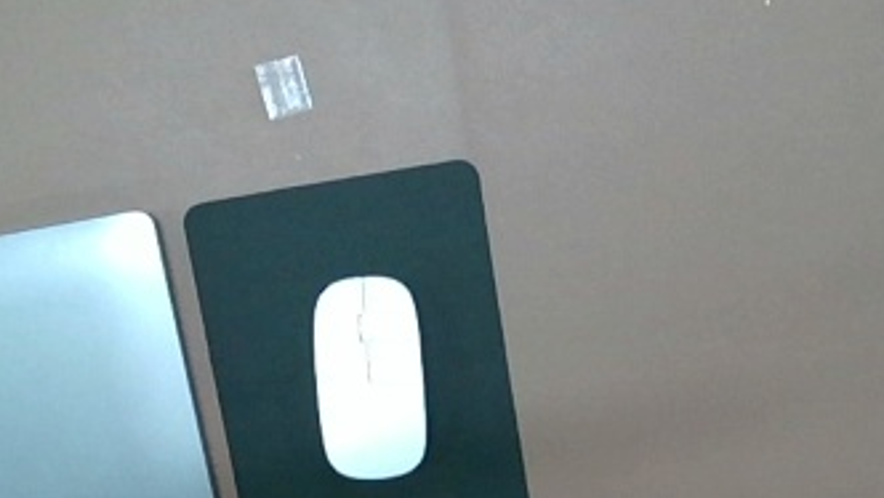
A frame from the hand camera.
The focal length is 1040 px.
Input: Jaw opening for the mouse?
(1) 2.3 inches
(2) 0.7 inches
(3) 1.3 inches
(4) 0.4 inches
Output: 1
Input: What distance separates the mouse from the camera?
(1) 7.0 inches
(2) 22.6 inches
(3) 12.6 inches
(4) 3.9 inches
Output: 2
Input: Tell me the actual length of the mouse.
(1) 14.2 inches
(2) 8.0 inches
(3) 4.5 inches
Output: 3
